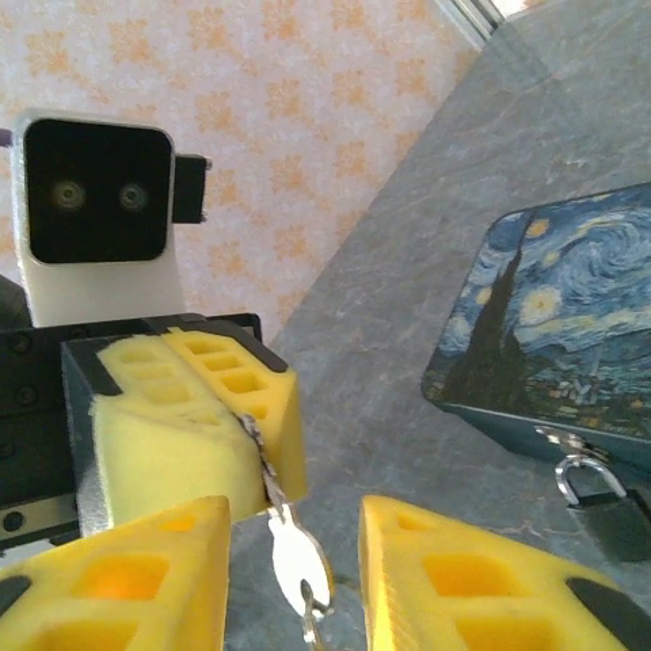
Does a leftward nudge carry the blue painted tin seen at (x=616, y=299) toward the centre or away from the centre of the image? Toward the centre.
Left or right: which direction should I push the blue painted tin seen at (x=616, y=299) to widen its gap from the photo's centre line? Right.
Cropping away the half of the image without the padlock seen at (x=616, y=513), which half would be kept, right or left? Right.
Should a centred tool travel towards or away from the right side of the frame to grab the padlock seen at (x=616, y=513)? Towards.
